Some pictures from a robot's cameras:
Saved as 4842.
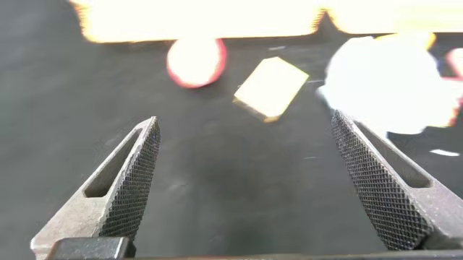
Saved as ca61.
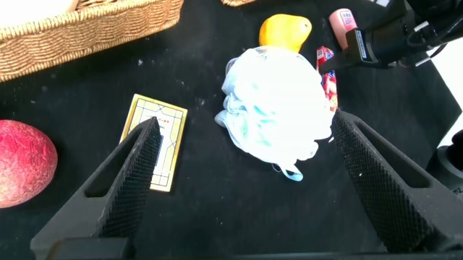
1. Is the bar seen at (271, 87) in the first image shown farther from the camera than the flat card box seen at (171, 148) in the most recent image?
yes
